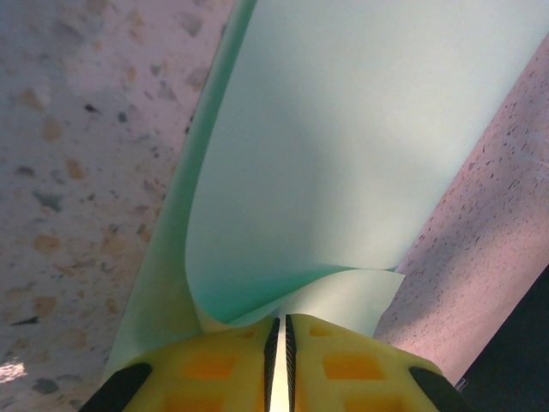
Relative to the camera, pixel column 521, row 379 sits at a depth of 0.503 m.
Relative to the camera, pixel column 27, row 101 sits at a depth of 0.037 m.
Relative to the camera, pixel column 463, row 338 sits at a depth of 0.328 m.
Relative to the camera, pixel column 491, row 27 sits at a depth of 0.086 m.
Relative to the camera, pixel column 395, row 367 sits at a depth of 0.062 m.
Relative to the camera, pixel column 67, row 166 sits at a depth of 0.043 m.
